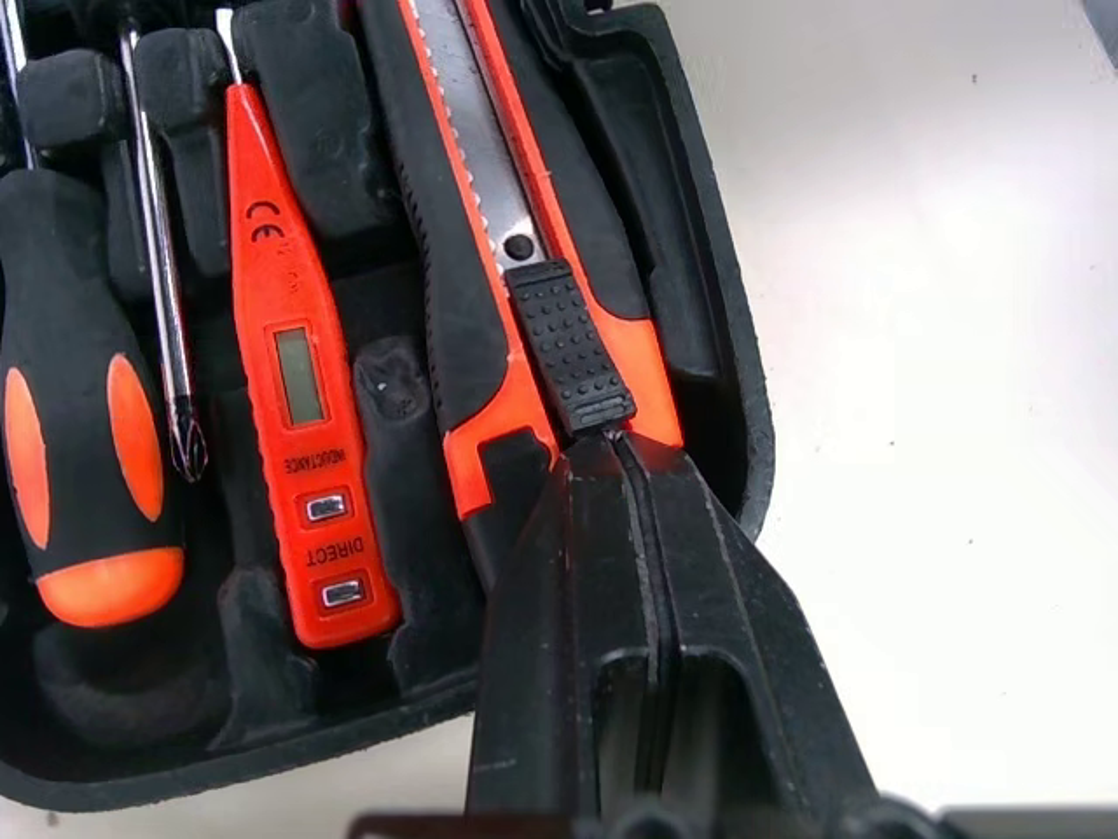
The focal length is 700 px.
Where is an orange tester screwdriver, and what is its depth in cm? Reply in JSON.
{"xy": [296, 385], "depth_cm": 11.5}
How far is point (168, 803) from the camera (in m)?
0.123
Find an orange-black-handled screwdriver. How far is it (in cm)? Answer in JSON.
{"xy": [77, 439], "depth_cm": 11.2}
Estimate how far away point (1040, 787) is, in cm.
11.7
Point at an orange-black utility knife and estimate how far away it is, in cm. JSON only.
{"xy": [483, 210], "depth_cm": 11.6}
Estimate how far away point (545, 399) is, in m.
0.105
